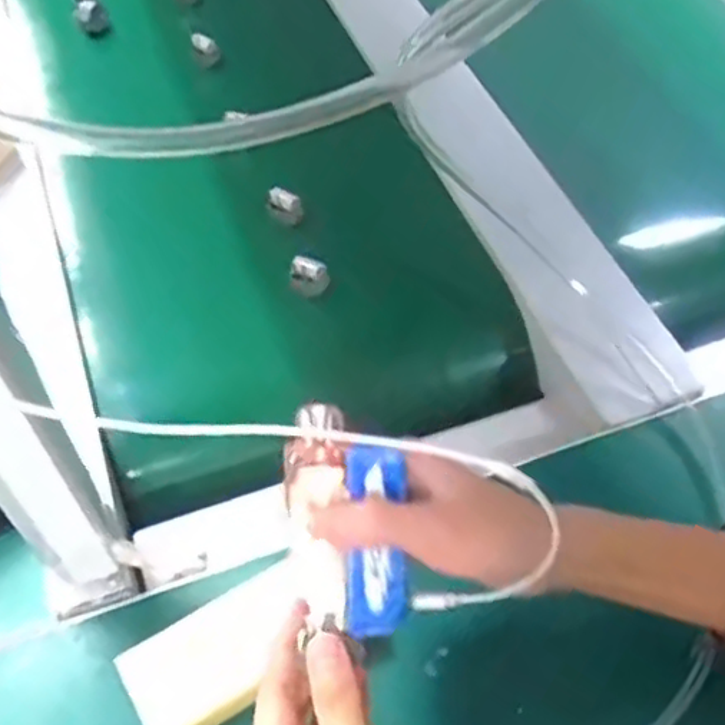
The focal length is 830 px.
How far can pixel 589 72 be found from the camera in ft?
2.680

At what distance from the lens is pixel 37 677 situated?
1.455 ft

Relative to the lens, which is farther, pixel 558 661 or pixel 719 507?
pixel 719 507

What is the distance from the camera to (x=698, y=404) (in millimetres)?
520

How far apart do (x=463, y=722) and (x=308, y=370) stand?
277mm

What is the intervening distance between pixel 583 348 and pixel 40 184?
0.450 meters

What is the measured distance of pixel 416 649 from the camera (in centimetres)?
44.7

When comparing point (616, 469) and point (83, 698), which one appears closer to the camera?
point (83, 698)

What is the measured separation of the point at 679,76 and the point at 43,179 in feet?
1.907

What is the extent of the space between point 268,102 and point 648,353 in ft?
1.410

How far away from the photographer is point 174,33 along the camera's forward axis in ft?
2.775

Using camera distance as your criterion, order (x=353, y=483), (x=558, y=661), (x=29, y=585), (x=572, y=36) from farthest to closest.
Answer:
1. (x=572, y=36)
2. (x=29, y=585)
3. (x=558, y=661)
4. (x=353, y=483)

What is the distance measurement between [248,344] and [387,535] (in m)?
0.307

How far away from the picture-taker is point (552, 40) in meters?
0.816

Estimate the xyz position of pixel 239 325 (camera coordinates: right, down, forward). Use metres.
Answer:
(-0.088, -0.026, 0.617)

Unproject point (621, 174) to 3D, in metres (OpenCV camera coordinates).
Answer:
(0.271, -0.197, 0.865)

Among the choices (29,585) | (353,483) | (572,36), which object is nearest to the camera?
(353,483)

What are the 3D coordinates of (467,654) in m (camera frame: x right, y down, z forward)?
(0.056, 0.157, 0.438)

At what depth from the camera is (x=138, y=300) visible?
619 millimetres

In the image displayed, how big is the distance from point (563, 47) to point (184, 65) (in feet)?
1.194

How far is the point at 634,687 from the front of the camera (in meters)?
0.411

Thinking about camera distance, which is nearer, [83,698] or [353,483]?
[353,483]

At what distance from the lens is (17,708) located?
43.4cm
